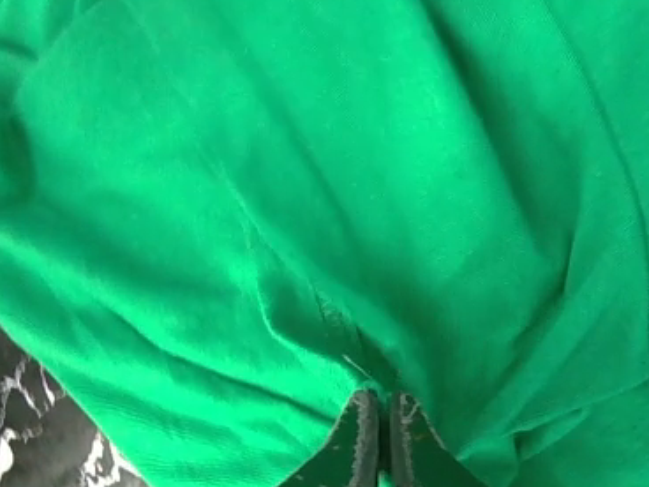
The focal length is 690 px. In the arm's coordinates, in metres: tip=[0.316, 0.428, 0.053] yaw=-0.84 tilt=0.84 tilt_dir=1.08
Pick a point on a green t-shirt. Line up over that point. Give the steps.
Green t-shirt: pixel (579, 170)
Spot straight below the gripper: (383, 409)
Gap right in the picture ≈ 0.037 m
Gap up in the picture ≈ 0.052 m
Picture right, in the arm's axes = (cos(yaw), sin(yaw)) = (cos(-0.84), sin(-0.84)) = (0.667, -0.745)
Picture up, in the arm's axes = (-sin(yaw), cos(yaw)) = (0.745, 0.667)
Move = gap right × picture right + gap up × picture up = 0.037 × (0.667, -0.745) + 0.052 × (0.745, 0.667) = (0.063, 0.007) m
Target = tip + move = (0.316, 0.428) + (0.063, 0.007) = (0.379, 0.435) m
Length of the move = √(0.063² + 0.007²) = 0.063 m
Lined up before moving (within 0.02 m)? 0.063 ≥ 0.02, so no
